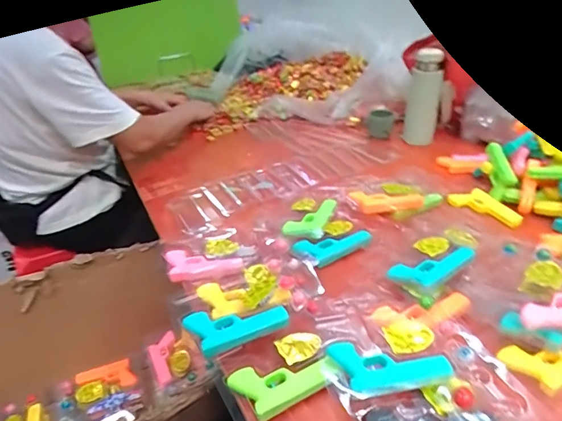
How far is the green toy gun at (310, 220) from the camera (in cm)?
68.4
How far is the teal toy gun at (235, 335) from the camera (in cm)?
50.0
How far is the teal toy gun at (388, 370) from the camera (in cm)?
43.0
